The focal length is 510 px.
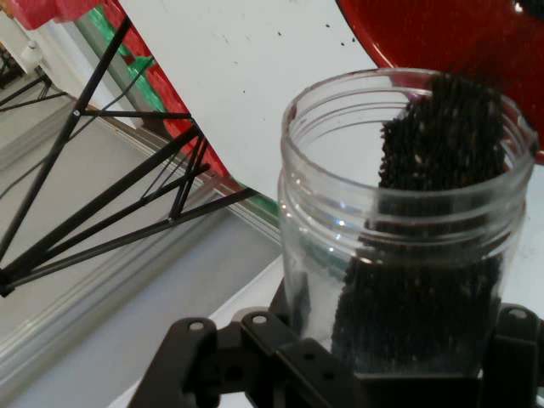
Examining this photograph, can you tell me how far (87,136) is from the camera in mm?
2090

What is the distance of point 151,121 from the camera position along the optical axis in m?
1.649

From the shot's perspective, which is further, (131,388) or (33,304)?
(33,304)

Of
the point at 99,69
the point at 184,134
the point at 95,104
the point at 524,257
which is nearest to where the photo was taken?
the point at 524,257

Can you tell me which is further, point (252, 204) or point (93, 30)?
point (93, 30)

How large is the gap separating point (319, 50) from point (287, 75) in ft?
0.223

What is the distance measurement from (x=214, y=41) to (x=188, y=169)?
1.332 ft

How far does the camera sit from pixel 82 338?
3.339 ft

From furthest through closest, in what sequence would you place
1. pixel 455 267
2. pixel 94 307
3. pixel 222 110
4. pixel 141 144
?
1. pixel 141 144
2. pixel 94 307
3. pixel 222 110
4. pixel 455 267

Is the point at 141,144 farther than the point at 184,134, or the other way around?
the point at 141,144

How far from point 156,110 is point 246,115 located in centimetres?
66.9

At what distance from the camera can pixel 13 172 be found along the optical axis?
7.431 ft

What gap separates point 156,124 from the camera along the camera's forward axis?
5.284 feet

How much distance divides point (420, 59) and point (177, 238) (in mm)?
951

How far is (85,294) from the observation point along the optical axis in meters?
1.034

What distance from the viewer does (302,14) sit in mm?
354

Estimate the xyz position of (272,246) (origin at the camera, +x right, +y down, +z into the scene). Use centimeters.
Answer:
(0.1, 8.2, 98.8)

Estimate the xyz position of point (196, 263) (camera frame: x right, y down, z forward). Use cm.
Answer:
(-15.5, 12.1, 106.0)

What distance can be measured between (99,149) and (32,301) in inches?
36.04

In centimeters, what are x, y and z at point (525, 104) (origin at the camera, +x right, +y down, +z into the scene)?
(9.4, -3.7, 19.3)

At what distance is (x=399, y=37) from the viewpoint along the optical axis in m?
0.212

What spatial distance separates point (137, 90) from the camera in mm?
1223
